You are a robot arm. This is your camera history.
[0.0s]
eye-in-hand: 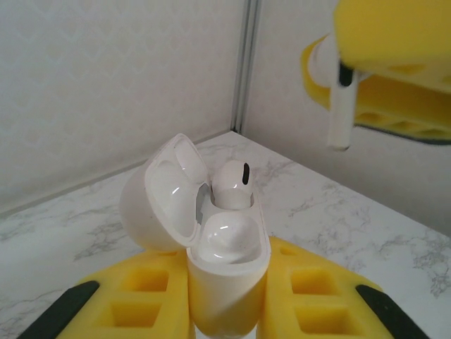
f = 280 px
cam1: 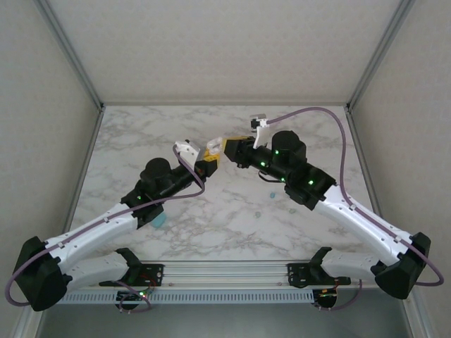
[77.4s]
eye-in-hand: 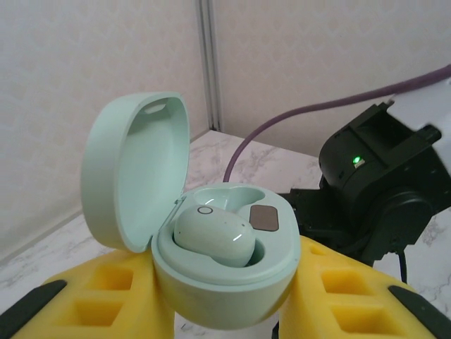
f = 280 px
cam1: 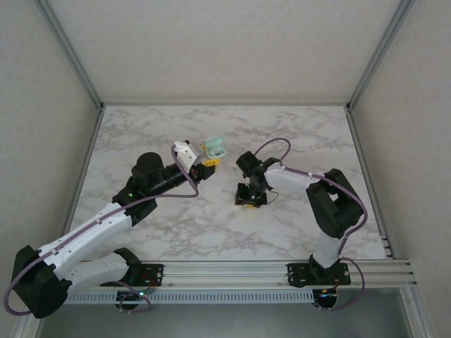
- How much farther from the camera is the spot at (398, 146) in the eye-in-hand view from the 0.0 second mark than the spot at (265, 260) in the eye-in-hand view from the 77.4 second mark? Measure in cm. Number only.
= 55.0
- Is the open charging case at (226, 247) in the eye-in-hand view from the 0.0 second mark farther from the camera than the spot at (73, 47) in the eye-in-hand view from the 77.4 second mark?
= no
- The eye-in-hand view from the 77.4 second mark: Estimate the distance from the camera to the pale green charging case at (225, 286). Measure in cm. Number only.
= 6.3
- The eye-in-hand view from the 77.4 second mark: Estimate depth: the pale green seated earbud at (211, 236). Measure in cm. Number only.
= 7.3
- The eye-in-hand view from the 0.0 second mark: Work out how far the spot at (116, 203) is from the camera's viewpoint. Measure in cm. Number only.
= 53.9
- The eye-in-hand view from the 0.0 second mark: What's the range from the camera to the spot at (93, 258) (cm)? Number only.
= 42.9
